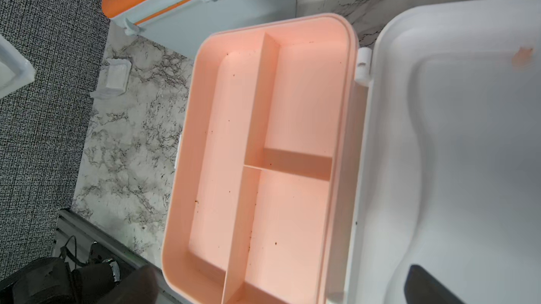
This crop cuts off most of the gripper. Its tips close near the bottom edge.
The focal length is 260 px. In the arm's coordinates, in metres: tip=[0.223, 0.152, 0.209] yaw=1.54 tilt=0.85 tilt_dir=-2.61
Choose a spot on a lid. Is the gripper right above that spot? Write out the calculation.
Lid: pixel (509, 179)
Going straight down, the gripper lands at: (348, 250)
Gap right in the picture ≈ 0.088 m
Gap up in the picture ≈ 0.040 m
Picture right, in the arm's axes = (cos(yaw), sin(yaw)) = (cos(1.54), sin(1.54)) = (0.031, 1.000)
Picture up, in the arm's axes = (-sin(yaw), cos(yaw)) = (-1.000, 0.031)
Move = gap right × picture right + gap up × picture up = 0.088 × (0.031, 1.000) + 0.040 × (-1.000, 0.031) = (-0.037, 0.089) m
New position = tip + move = (0.223, 0.152) + (-0.037, 0.089) = (0.186, 0.241) m
Distance to move = √((-0.037)² + 0.089²) = 0.096 m
Lined up (within 0.02 m)? 0.096 ≥ 0.02, so no
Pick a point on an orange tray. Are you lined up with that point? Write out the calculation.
Orange tray: pixel (254, 254)
Going straight down, the gripper lands at: (348, 250)
Gap right in the picture ≈ -0.084 m
Gap up in the picture ≈ -0.013 m
Picture right, in the arm's axes = (cos(yaw), sin(yaw)) = (cos(1.54), sin(1.54)) = (0.031, 1.000)
Picture up, in the arm's axes = (-sin(yaw), cos(yaw)) = (-1.000, 0.031)
Move = gap right × picture right + gap up × picture up = -0.084 × (0.031, 1.000) + (-0.013) × (-1.000, 0.031) = (0.010, -0.084) m
New position = tip + move = (0.223, 0.152) + (0.010, -0.084) = (0.233, 0.068) m
Distance to move = √(0.010² + (-0.084)²) = 0.085 m
Lined up (within 0.02 m)? 0.085 ≥ 0.02, so no
